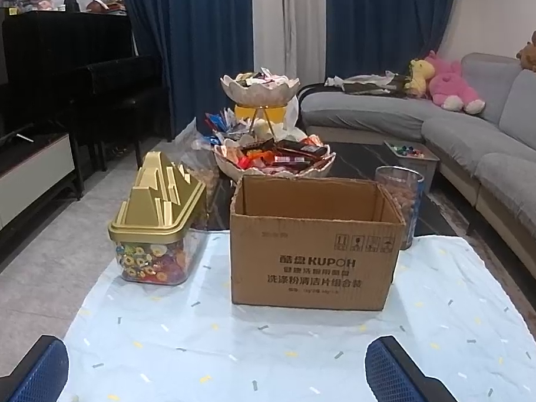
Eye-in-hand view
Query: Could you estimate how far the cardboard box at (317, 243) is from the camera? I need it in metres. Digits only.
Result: 0.458
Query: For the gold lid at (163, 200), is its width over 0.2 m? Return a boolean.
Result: false
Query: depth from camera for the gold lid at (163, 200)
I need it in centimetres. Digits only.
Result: 56.0
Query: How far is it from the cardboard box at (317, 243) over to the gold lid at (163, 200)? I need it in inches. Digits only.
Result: 9.7
